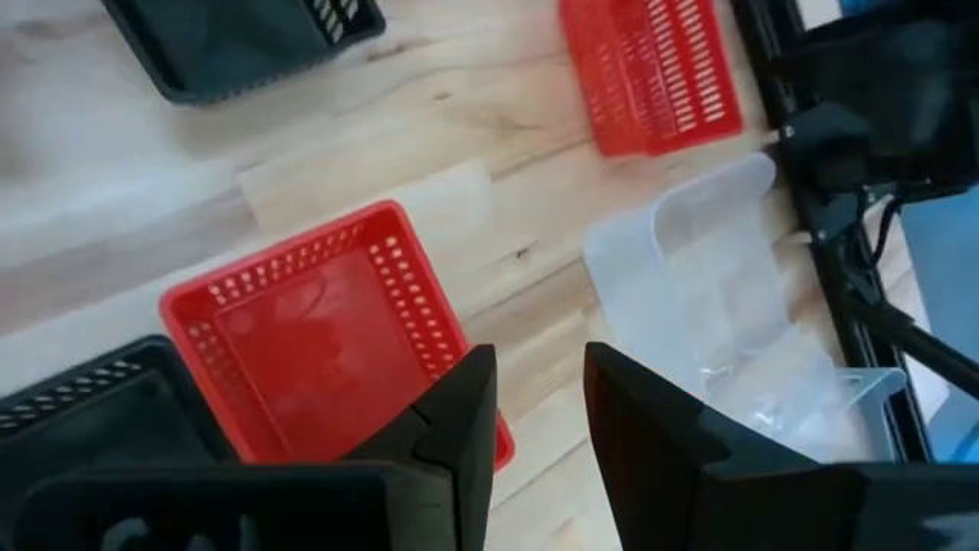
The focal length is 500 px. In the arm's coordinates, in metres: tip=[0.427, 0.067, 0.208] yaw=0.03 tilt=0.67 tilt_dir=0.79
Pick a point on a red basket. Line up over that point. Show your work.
Red basket: pixel (314, 345)
Spot straight below the gripper: (338, 342)
Gap right in the image ≈ -0.014 m
Gap up in the image ≈ -0.002 m
Image right, in the arm's axes = (cos(yaw), sin(yaw)) = (cos(0.03), sin(0.03)) = (1.000, 0.030)
Image up, in the arm's axes = (-sin(yaw), cos(yaw)) = (-0.030, 1.000)
Move = gap right × image right + gap up × image up = -0.014 × (1.000, 0.030) + (-0.002) × (-0.030, 1.000) = (-0.014, -0.002) m
Goal = tip + move = (0.427, 0.067) + (-0.014, -0.002) = (0.413, 0.065) m
Distance to move = √((-0.014)² + (-0.002)²) = 0.014 m
Already lined up (within 0.02 m)? 0.014 < 0.02, so yes
